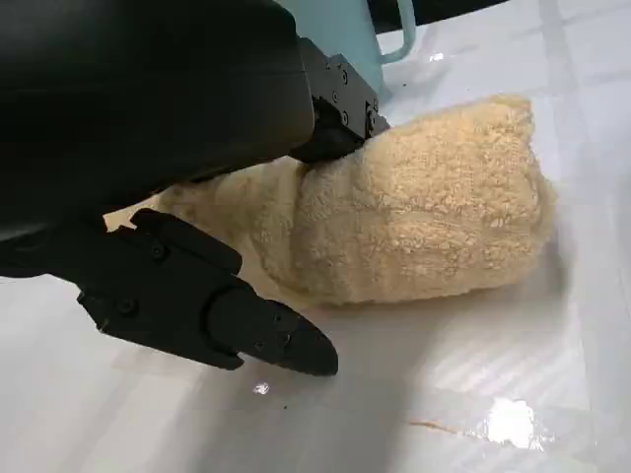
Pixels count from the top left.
In this image, which is closer: the point at x=93, y=353 or the point at x=539, y=394?

point at x=539, y=394

From the camera, how far is the point at x=168, y=358? (in centimeters) Just the number.

17.5

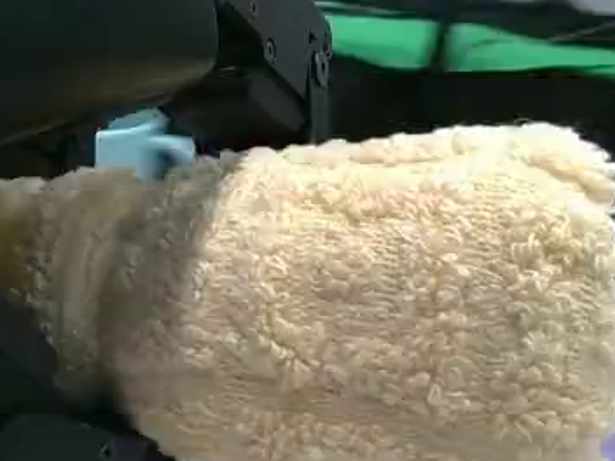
From the camera, how far is the point at x=428, y=0? (in centimeters) Just the number.

113.0

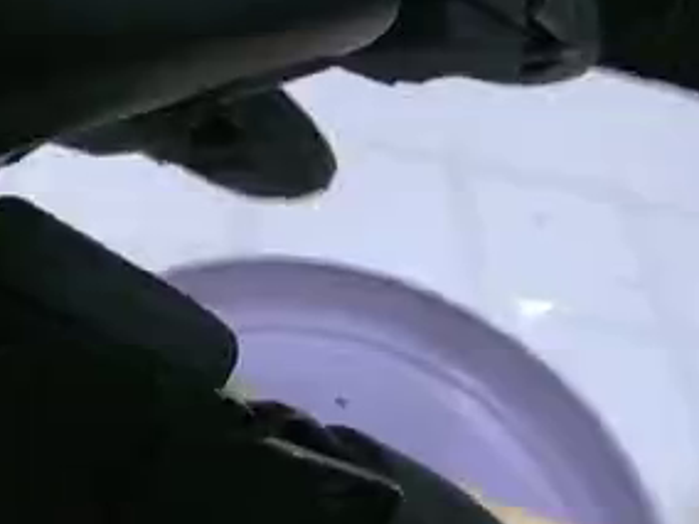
From the camera, how far is the point at x=604, y=522? (in centimeters) Just the number.

28.8

